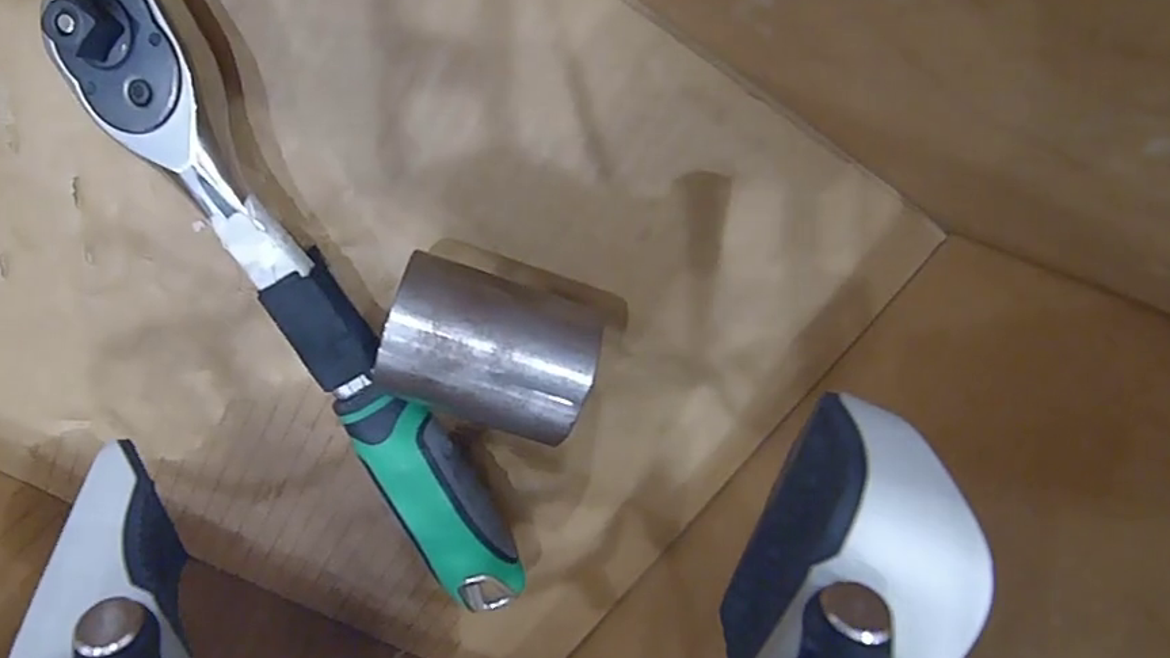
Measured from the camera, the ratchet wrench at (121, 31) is 6 in away.
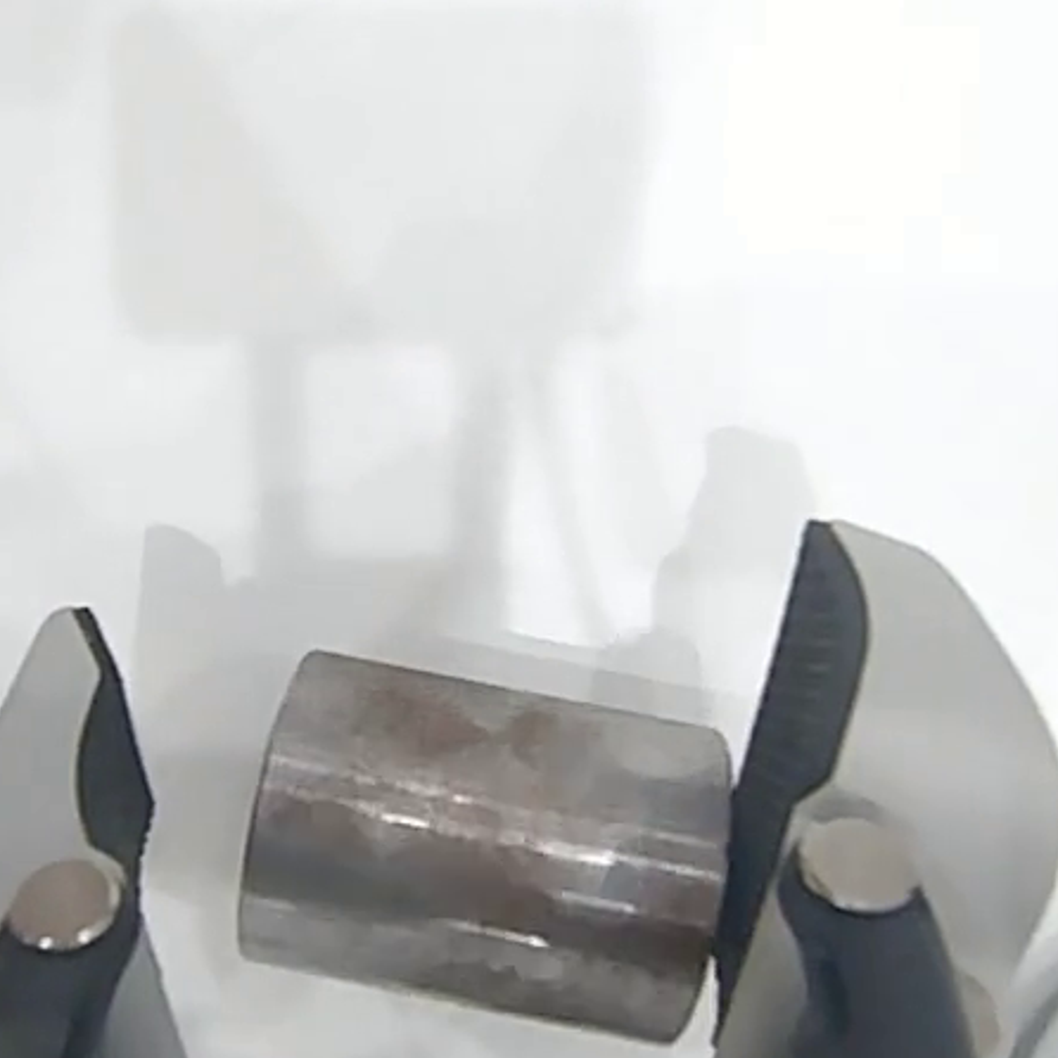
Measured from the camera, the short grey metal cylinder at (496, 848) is 4 in away.
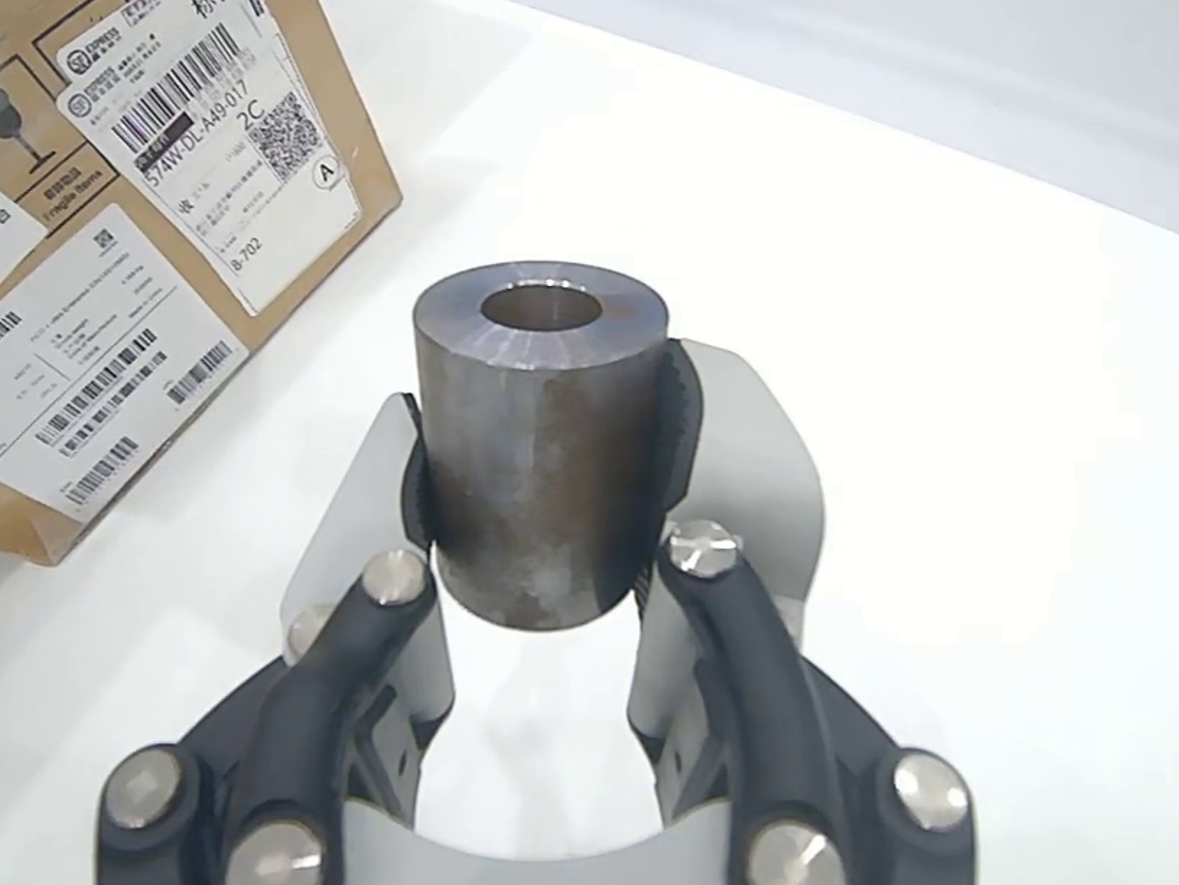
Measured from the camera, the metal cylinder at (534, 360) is 4 in away.
